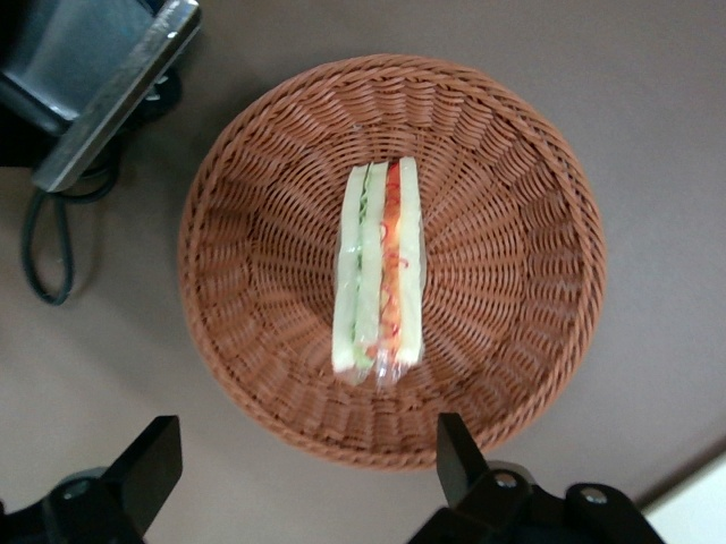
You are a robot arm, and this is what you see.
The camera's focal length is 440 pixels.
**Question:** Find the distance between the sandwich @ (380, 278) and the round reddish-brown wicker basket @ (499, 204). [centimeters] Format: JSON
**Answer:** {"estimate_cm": 12.1}

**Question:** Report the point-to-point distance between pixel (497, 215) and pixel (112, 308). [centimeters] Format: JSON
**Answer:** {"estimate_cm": 33.7}

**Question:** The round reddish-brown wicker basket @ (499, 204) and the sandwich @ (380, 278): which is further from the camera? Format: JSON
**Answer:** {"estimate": "round reddish-brown wicker basket"}

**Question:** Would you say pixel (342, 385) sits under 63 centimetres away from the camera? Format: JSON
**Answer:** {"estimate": true}

